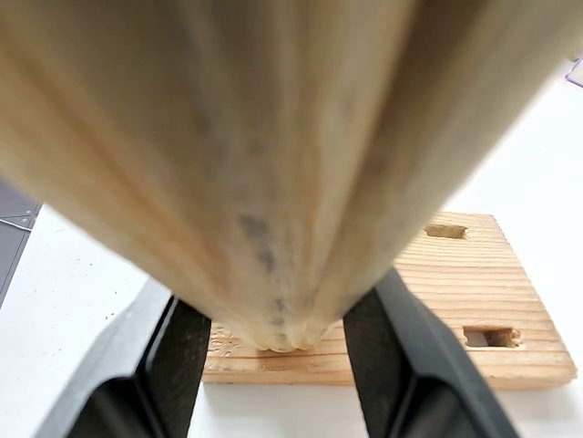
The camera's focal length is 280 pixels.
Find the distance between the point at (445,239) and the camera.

180 mm

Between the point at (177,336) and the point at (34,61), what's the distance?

56 mm

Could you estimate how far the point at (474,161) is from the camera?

46 mm

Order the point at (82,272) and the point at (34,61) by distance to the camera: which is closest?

The point at (34,61)

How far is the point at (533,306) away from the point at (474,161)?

159 mm

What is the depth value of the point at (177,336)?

66 mm

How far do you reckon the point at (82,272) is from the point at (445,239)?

242 mm

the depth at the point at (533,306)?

153 mm

